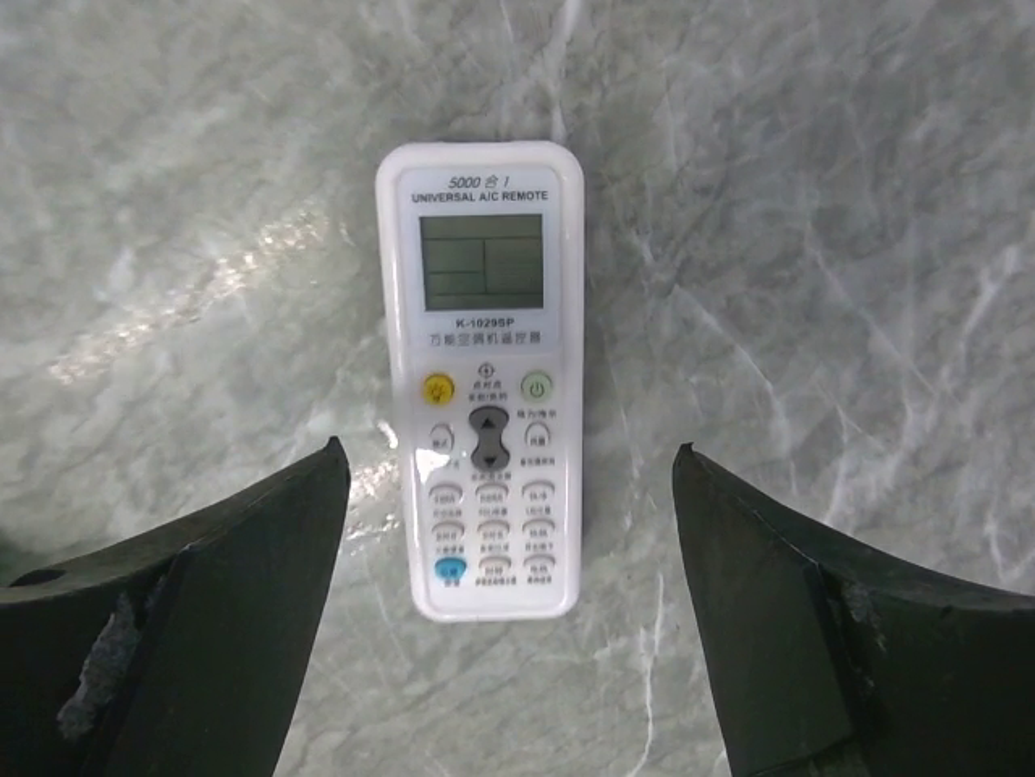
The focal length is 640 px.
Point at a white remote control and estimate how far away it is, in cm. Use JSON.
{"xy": [479, 219], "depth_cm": 15.0}
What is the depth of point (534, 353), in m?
0.16
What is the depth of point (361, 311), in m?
0.18
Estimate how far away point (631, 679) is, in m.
0.22
